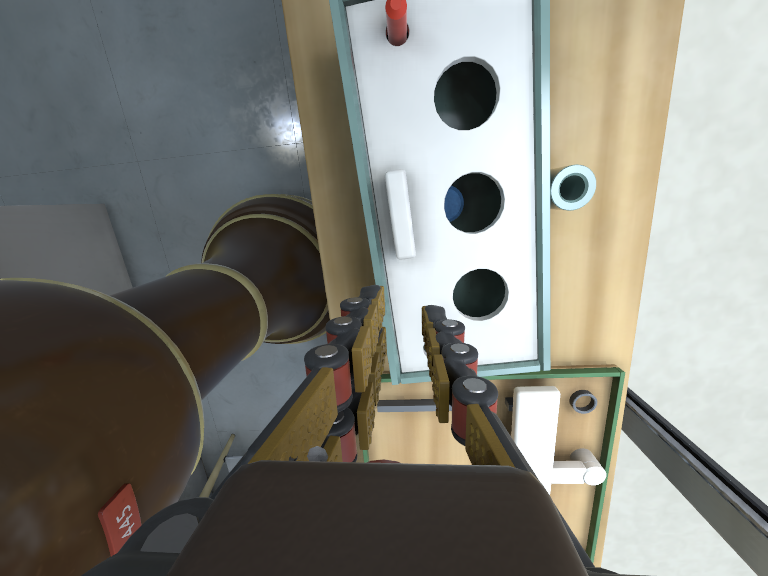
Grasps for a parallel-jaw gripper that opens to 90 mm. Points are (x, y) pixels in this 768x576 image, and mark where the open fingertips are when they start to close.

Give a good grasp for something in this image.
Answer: [[376, 218], [426, 210]]

